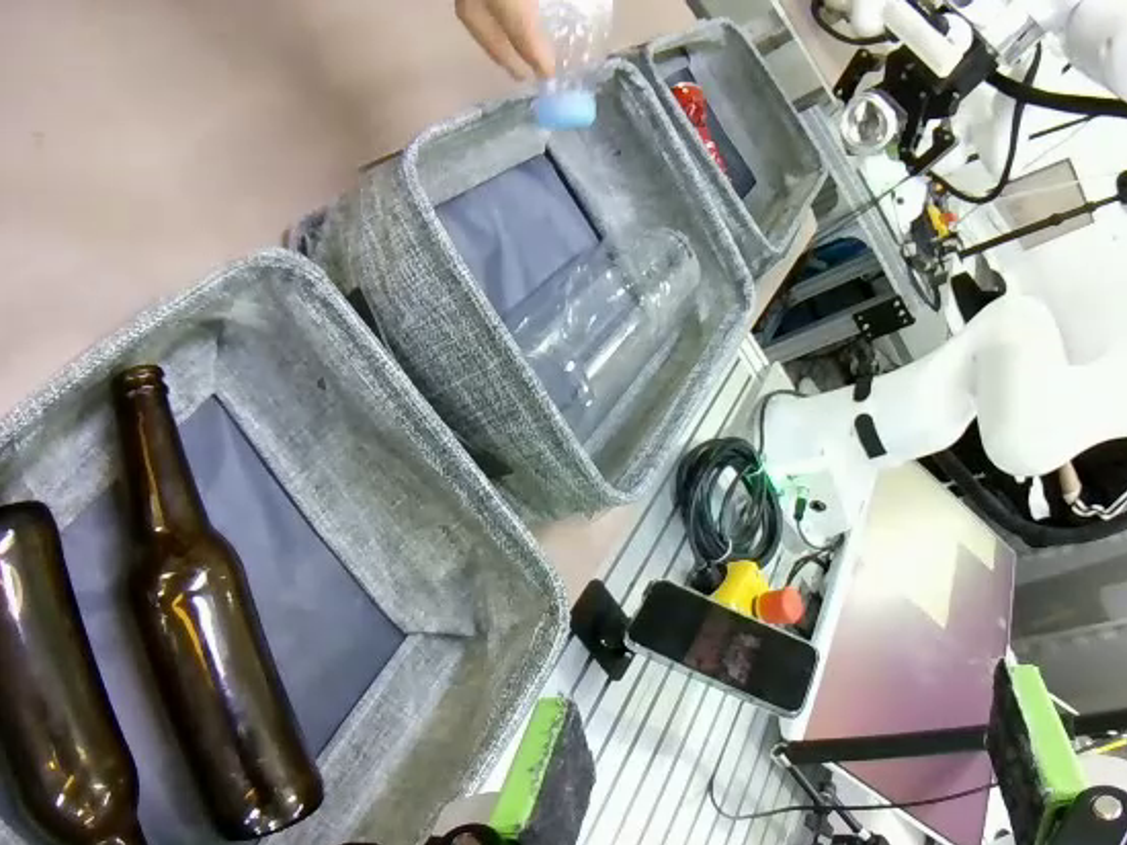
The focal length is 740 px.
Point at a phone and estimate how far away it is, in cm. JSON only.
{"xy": [726, 642], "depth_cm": 62.0}
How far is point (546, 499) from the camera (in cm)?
40.0
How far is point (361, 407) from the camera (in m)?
0.318
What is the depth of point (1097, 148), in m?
2.010
